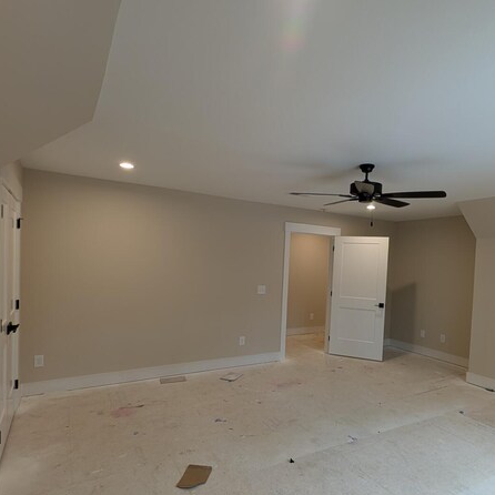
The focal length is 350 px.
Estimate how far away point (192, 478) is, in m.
2.404
